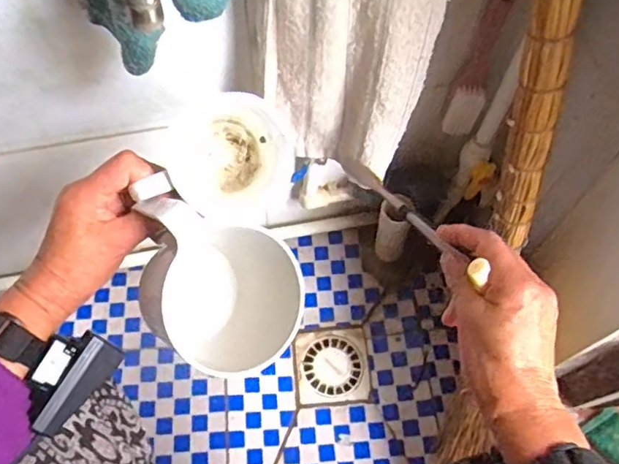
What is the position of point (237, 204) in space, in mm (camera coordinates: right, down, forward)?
(-111, -42, 876)

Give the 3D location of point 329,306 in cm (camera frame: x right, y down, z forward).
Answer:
(3.1, 11.8, 90.6)

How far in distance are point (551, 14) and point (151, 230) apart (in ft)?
1.12

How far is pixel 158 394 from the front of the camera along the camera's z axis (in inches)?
32.22

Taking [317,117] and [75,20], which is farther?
[317,117]

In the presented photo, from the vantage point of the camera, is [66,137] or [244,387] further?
[244,387]

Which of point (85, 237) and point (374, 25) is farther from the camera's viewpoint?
point (374, 25)

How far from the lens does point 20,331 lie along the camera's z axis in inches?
14.30

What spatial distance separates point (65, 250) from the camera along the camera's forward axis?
0.37 meters

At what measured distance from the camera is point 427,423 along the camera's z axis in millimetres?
812

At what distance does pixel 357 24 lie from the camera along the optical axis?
510mm

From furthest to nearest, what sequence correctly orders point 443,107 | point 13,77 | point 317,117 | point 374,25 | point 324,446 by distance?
point 324,446, point 443,107, point 317,117, point 13,77, point 374,25

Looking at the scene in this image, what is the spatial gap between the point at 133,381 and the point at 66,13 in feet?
1.73

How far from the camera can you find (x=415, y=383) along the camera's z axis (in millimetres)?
844

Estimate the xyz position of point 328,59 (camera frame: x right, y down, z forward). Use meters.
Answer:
(0.018, -0.161, 0.529)

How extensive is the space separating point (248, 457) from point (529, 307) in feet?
1.82

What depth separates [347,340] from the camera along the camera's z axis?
2.913 ft

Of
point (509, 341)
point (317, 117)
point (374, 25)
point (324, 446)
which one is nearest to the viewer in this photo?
point (509, 341)

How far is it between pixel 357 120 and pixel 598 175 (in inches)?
9.72

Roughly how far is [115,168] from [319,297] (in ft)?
1.88

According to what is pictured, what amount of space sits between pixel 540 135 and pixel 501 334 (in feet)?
0.80

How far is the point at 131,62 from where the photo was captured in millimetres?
440

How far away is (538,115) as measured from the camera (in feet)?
1.66
